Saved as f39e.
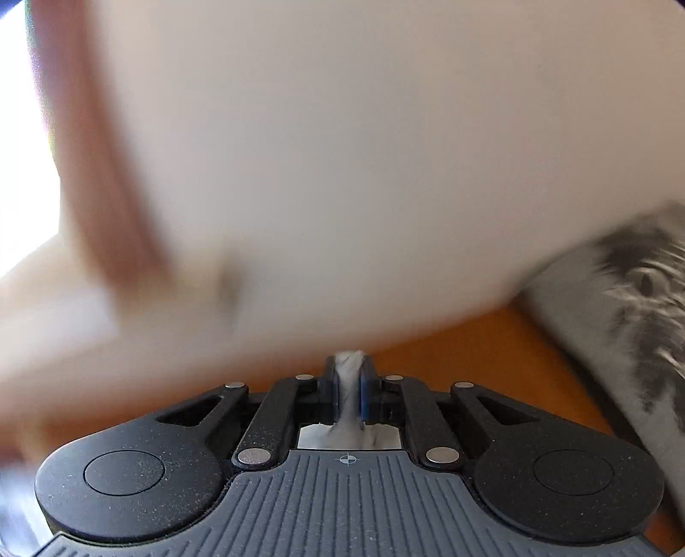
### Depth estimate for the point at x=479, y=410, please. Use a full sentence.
From the viewpoint of this photo, the point at x=479, y=410 is 7.2 centimeters away.

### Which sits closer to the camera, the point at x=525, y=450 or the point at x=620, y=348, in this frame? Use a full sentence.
Comparing how far the point at x=525, y=450 and the point at x=620, y=348 are from the camera, the nearer is the point at x=525, y=450.

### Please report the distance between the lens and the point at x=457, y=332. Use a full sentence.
The point at x=457, y=332 sits 28.5 centimeters from the camera.

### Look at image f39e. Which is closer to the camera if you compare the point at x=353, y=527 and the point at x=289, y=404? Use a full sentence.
When the point at x=353, y=527 and the point at x=289, y=404 are compared by distance to the camera, the closer is the point at x=353, y=527.

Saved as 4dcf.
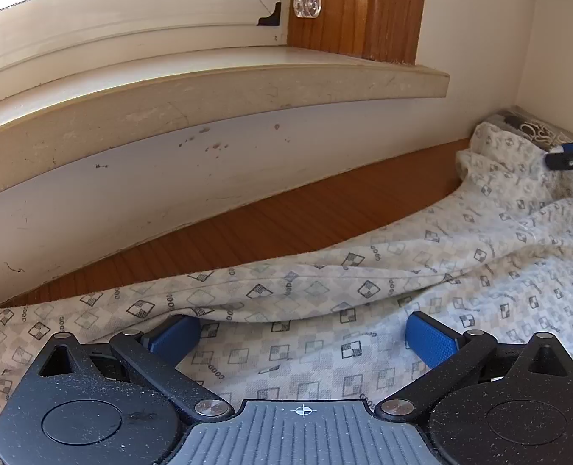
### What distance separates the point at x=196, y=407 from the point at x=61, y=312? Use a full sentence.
The point at x=61, y=312 lies at a distance from the point at x=196, y=407 of about 11.2 centimeters.

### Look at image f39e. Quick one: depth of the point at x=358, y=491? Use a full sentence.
Measured from the camera, the point at x=358, y=491 is 4.7 centimeters away.

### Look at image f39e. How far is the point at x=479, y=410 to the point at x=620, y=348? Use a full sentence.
Measured point to point, the point at x=479, y=410 and the point at x=620, y=348 are 18.9 centimeters apart.

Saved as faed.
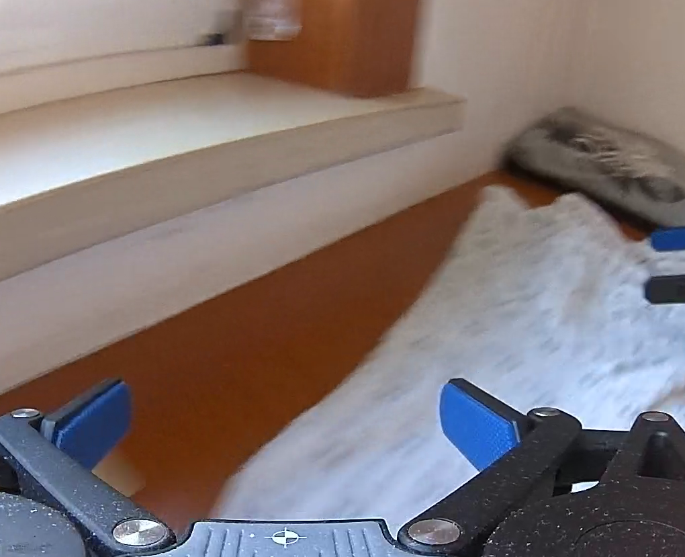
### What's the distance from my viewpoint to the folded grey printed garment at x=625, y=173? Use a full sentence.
From the lens, the folded grey printed garment at x=625, y=173 is about 54.4 centimeters away.

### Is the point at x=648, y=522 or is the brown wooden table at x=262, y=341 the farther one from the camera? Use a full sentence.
Of the point at x=648, y=522 and the brown wooden table at x=262, y=341, the camera is farther from the brown wooden table at x=262, y=341.

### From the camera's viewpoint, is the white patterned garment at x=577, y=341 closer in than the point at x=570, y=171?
yes

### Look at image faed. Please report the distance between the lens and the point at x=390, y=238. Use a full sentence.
The camera depth at the point at x=390, y=238 is 39.3 centimeters.

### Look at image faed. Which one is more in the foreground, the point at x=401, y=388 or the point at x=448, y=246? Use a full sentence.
Of the point at x=401, y=388 and the point at x=448, y=246, the one in front from the camera's view is the point at x=401, y=388.

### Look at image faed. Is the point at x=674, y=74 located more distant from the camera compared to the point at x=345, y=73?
yes

